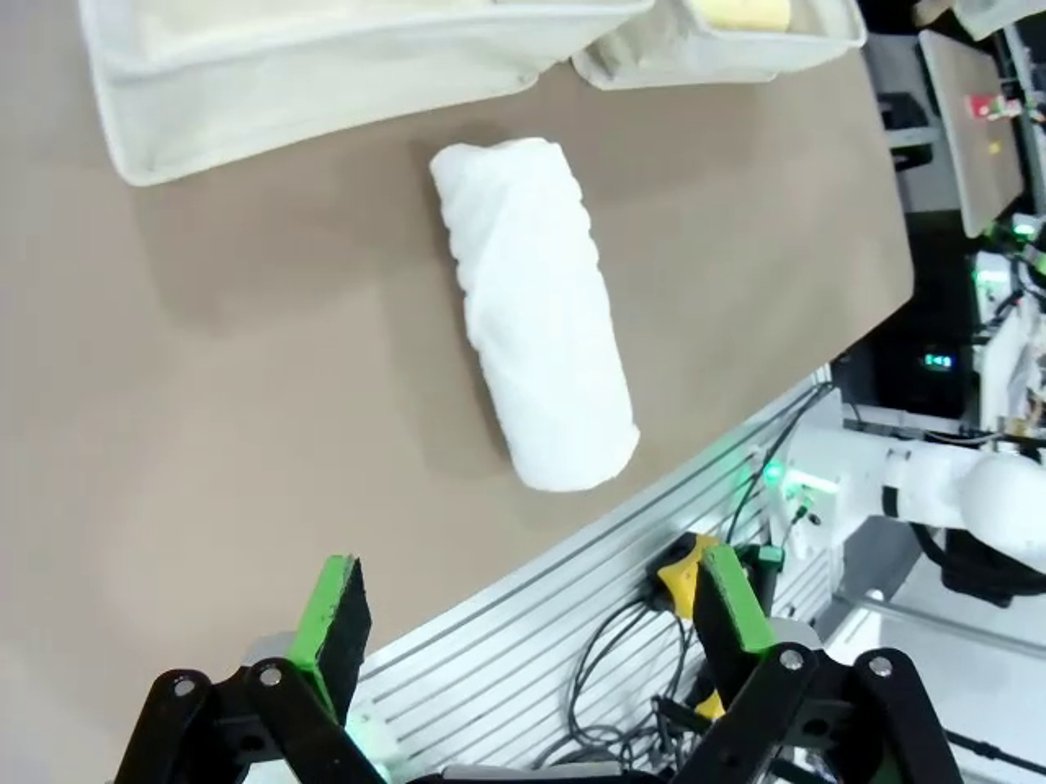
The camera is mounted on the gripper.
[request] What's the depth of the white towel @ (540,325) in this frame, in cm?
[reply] 32.3
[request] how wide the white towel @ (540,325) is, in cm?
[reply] 8.2
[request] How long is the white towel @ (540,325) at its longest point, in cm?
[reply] 20.1
